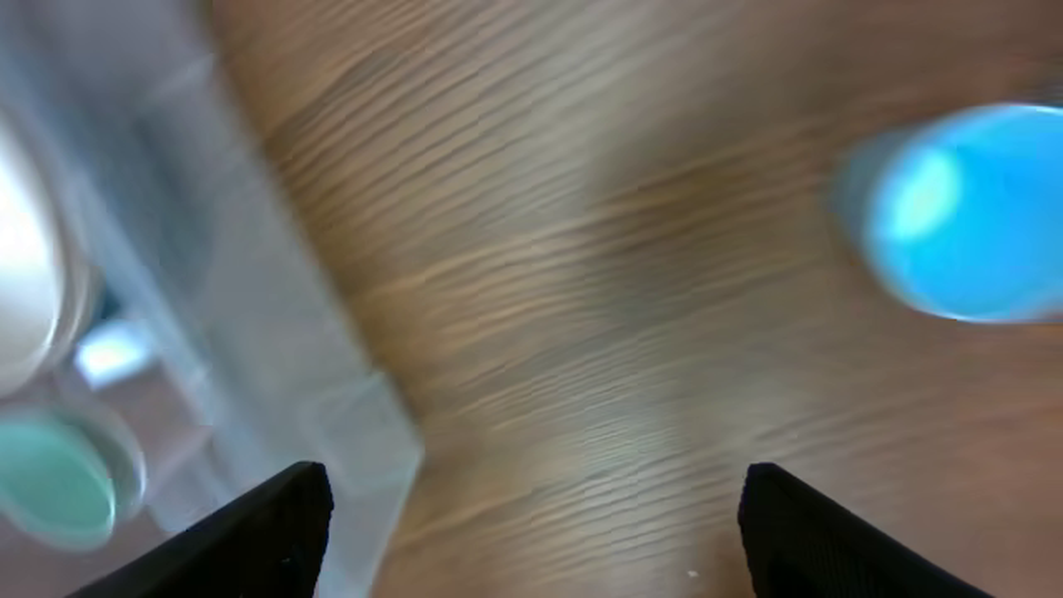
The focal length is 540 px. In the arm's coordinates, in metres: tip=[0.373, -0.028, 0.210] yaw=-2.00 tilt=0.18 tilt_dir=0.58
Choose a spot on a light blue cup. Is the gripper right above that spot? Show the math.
Light blue cup: pixel (947, 200)
Spot straight below the gripper: (588, 233)
Error right in the picture ≈ 0.173 m
Error up in the picture ≈ 0.025 m
Picture right, in the arm's axes = (cos(yaw), sin(yaw)) = (cos(-2.00), sin(-2.00)) = (-0.416, -0.909)
Picture up, in the arm's axes = (-sin(yaw), cos(yaw)) = (0.909, -0.416)
Move = error right × picture right + error up × picture up = 0.173 × (-0.416, -0.909) + 0.025 × (0.909, -0.416) = (-0.049, -0.168) m
New position = tip + move = (0.373, -0.028) + (-0.049, -0.168) = (0.324, -0.196) m
Distance to move = √((-0.049)² + (-0.168)²) = 0.175 m
Lined up (within 0.02 m)? 0.175 ≥ 0.02, so no
